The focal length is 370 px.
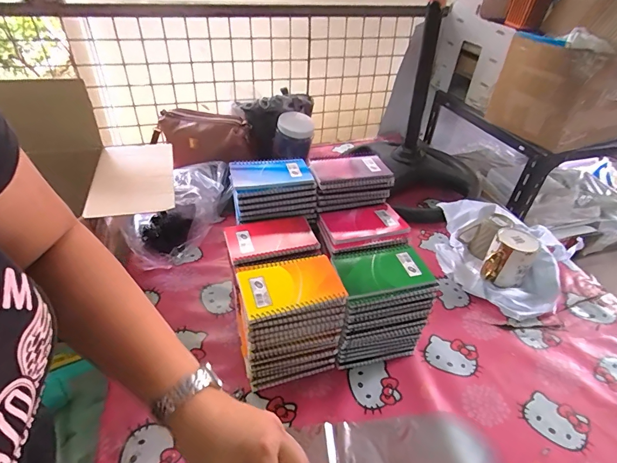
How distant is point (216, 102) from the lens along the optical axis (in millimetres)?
1061

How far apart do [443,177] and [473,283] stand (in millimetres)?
376

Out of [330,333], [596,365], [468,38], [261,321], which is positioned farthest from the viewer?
[468,38]

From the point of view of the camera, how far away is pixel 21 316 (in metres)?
0.235

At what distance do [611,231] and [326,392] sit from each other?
1042 mm

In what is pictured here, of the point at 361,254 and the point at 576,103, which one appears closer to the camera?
the point at 361,254

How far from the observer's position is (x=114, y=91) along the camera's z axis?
0.964 metres

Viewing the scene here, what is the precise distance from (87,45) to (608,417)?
123.9 cm

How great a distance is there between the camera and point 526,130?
34.86 inches

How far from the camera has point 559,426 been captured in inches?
20.63

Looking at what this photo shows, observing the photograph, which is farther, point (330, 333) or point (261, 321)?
point (330, 333)

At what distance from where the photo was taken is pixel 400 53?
112.0 cm

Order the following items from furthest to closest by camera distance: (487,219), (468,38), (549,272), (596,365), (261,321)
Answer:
(468,38)
(487,219)
(549,272)
(596,365)
(261,321)

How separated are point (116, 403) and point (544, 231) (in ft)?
2.811

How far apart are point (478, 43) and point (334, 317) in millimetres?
897

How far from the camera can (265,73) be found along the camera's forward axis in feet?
3.475

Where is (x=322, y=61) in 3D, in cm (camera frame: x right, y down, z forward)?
(4.1, -49.6, 109.0)

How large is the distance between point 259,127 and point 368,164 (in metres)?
0.443

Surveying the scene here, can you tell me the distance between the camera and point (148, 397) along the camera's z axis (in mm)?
325

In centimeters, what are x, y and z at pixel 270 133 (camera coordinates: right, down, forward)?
(-10.3, -26.6, 101.9)

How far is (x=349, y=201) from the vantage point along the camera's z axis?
0.656 metres

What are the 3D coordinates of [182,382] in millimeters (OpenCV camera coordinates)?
(-110, 132, 328)

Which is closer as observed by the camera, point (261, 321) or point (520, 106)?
point (261, 321)
